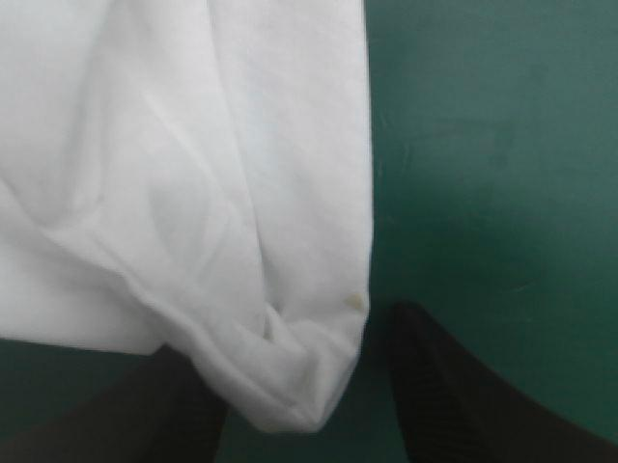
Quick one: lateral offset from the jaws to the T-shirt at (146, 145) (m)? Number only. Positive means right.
-0.035
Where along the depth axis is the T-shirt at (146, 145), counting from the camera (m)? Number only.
0.098
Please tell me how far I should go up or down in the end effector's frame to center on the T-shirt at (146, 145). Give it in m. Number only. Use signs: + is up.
0.051
